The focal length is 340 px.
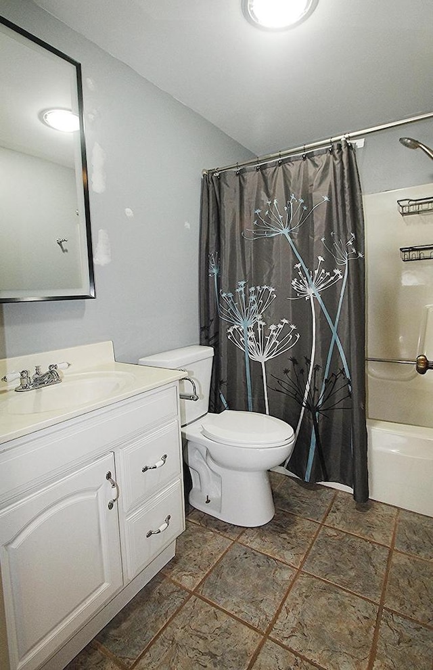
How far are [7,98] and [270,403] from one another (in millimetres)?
1911

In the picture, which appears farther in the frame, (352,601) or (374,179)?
(374,179)

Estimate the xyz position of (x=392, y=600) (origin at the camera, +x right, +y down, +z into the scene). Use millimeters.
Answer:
(661, 1001, 1297)

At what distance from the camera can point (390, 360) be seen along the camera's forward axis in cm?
243

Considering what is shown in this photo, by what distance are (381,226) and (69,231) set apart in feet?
6.75

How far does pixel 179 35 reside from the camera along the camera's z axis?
1513 mm

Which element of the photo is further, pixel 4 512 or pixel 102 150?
pixel 102 150

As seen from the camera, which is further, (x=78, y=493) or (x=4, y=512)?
(x=78, y=493)

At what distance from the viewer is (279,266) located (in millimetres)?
2025

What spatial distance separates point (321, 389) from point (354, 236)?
2.76ft

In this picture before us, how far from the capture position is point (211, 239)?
222cm

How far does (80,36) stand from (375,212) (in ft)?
6.58

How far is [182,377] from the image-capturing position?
144 cm

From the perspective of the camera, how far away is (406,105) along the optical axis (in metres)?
2.11

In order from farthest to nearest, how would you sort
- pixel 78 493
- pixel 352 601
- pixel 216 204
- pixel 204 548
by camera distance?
pixel 216 204
pixel 204 548
pixel 352 601
pixel 78 493

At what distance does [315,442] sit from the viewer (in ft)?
6.50

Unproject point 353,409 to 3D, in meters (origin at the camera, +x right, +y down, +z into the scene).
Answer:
(0.71, 0.38, 1.79)

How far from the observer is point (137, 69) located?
5.73ft

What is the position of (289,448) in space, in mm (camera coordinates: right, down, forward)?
(350, 540, 1641)

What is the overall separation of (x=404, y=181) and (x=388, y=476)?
193cm

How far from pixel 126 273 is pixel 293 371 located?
1.10 meters

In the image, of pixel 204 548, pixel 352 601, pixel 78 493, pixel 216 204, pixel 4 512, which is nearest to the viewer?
pixel 4 512

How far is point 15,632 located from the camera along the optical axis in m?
0.89
